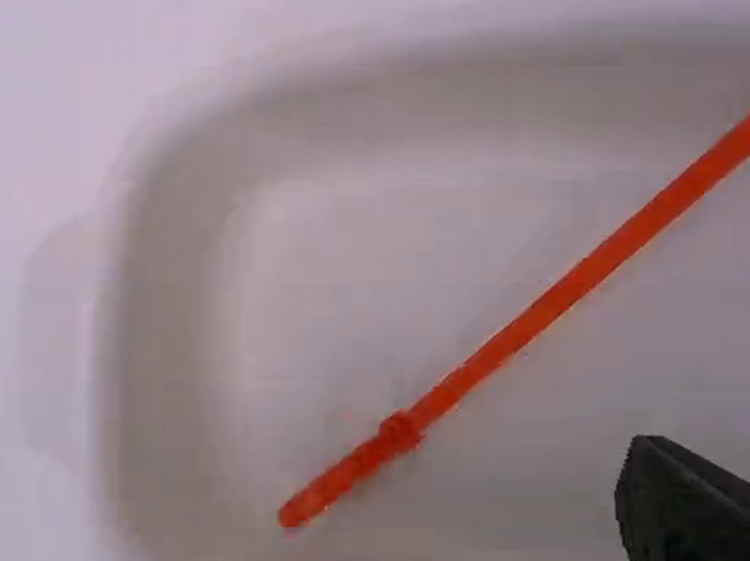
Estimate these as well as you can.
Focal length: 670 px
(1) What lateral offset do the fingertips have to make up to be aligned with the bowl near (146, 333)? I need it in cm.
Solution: left: 5.0
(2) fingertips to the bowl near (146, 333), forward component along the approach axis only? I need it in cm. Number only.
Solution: 10.7
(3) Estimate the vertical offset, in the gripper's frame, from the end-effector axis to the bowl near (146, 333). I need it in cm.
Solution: down: 4.7
